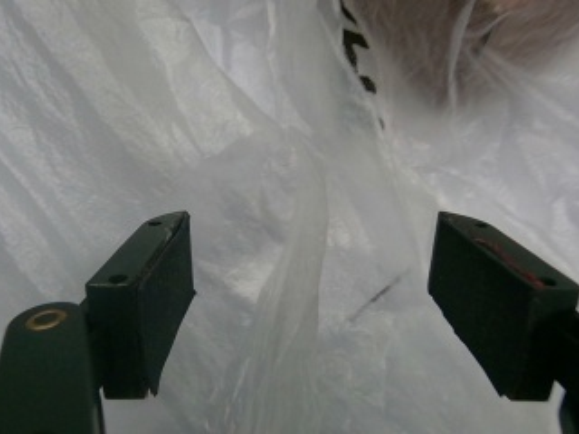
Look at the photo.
- For the log: distance between the surface at <250, 123> and the surface at <417, 216>?
- approx. 78 millimetres
- what depth is the surface at <453, 149> at
- approx. 181 millimetres
- Could you check which is nearer to the camera, the surface at <122, 178> or the surface at <413, 198>?
- the surface at <122, 178>
- Which one is less deep in the scene, the surface at <250, 123> or the surface at <476, 91>?
- the surface at <250, 123>
- Compute the depth of the surface at <104, 129> in camera coordinates.
- approx. 146 millimetres
- How much distance lies between the surface at <453, 149> and the surface at <104, 129>, point to point?
- approx. 149 millimetres
- I'm checking: the surface at <417, 216> further than 79 millimetres from the camera? (Y/N)
- Y
- Find the distance between the surface at <413, 198> and the surface at <476, 91>.
- approx. 64 millimetres
